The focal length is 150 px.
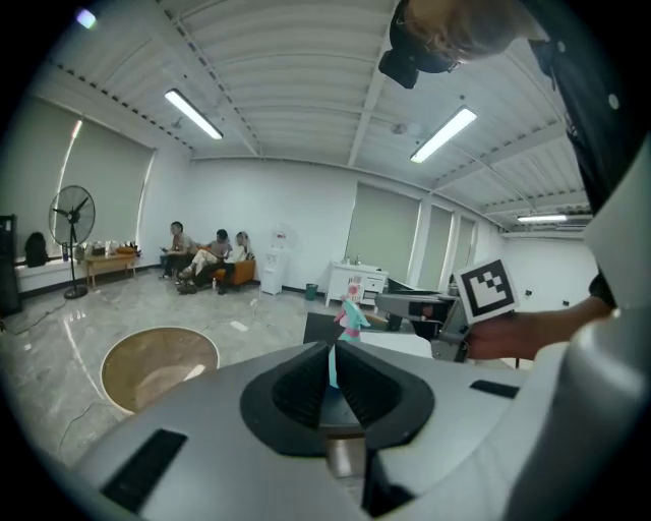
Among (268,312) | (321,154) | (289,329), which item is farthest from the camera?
(321,154)

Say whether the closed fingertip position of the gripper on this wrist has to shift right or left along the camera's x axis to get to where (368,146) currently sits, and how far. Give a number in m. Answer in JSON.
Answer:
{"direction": "right", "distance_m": 0.688}

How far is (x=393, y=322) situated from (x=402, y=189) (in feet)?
10.511

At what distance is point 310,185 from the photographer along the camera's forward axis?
9.418 ft

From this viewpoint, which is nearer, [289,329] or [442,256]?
[289,329]

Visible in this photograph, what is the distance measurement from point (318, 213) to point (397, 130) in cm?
194.7

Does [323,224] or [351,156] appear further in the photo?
[323,224]

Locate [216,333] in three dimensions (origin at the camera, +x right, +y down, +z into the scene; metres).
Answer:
(-1.167, 0.751, 1.327)

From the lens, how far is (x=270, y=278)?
106.33 inches

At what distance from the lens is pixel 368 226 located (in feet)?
10.076

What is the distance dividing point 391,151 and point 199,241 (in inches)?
166.92

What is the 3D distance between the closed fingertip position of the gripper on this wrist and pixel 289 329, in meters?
1.891

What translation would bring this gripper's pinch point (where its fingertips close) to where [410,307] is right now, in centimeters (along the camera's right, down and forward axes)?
(10.5, 0.9, 7.9)

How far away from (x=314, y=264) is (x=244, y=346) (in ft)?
6.644

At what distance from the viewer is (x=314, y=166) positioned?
9.248 ft

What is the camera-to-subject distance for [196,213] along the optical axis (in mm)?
2779

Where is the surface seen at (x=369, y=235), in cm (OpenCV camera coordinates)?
(88.6, -55.1, 309.9)

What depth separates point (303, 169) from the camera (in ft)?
9.250

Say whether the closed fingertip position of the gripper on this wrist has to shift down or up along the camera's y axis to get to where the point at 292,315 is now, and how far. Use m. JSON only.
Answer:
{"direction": "down", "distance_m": 0.724}

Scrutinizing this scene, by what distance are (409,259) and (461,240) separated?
5.351 feet

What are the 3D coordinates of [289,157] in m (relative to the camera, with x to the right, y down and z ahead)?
(-0.732, -2.042, 2.604)

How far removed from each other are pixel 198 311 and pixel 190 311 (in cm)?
10.5

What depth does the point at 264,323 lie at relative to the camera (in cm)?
177.6

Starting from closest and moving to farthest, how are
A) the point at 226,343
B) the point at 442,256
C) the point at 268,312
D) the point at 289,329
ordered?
the point at 226,343 → the point at 289,329 → the point at 268,312 → the point at 442,256

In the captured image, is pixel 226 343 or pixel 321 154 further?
pixel 321 154

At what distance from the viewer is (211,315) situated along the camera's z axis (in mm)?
1579

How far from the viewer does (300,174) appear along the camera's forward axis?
2831 millimetres
